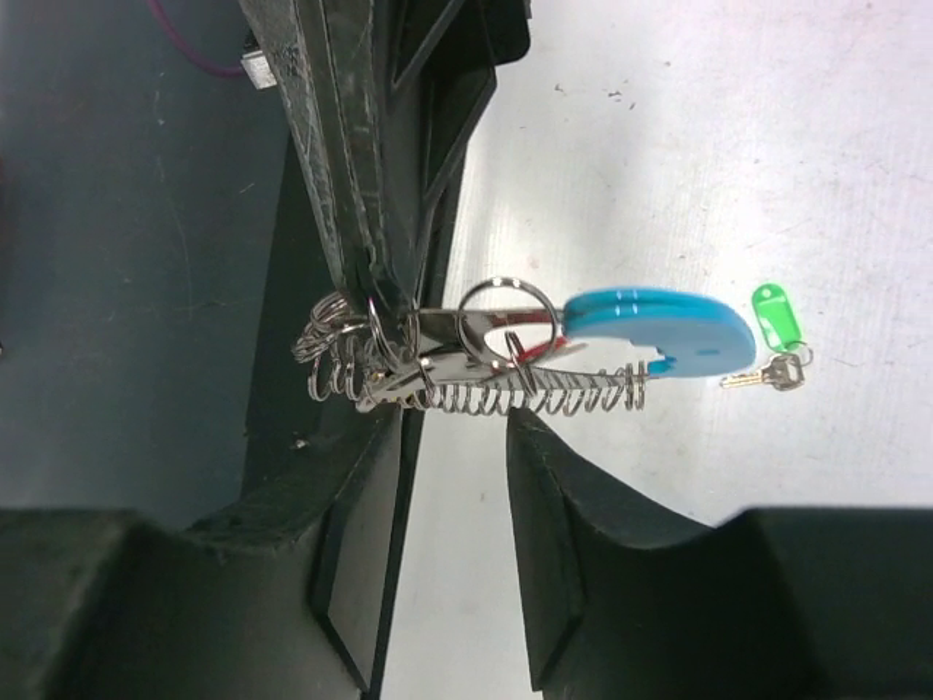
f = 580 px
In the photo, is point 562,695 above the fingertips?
no

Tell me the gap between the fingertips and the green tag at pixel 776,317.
334 mm

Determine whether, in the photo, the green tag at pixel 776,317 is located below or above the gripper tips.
above

